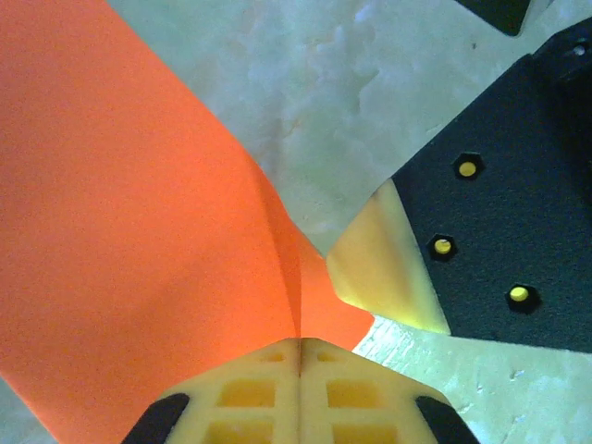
nearer the camera? the spot at (x=478, y=39) or the spot at (x=92, y=49)
Use a full sentence.

Of the spot at (x=478, y=39) and the spot at (x=92, y=49), the lower depth value goes to the spot at (x=92, y=49).

What's the camera's distance to the spot at (x=27, y=359)? Report lengths in centimeters. A rough figure will do. Use a full sentence.

From where the picture was taken, the spot at (x=27, y=359) is about 11cm away.

is the spot at (x=210, y=252) nearer to camera compared to the spot at (x=408, y=76)
Write 1 for yes and 0 for no.

1

Please determine how far apart the spot at (x=478, y=39) and the spot at (x=408, y=76) are. Report lengths in centimeters. A rough figure will do. Use a full sentence.

The straight-line distance between the spot at (x=478, y=39) and the spot at (x=408, y=76) is 6cm.

Give me the range from the camera to the spot at (x=376, y=118). Report lengths in centimeters. A rough figure will do. Use a full sentence.

In camera coordinates, the spot at (x=376, y=118) has a depth of 17cm.

If you stretched a string from the spot at (x=226, y=16) straight to the spot at (x=27, y=359), how long would it be? Report lengths in centimeters. A rough figure will do. Use a full sentence.

distance from the spot at (x=226, y=16) to the spot at (x=27, y=359) is roughly 15cm

Is the spot at (x=226, y=16) less than 30cm from the camera? Write 1 for yes and 0 for no.

1

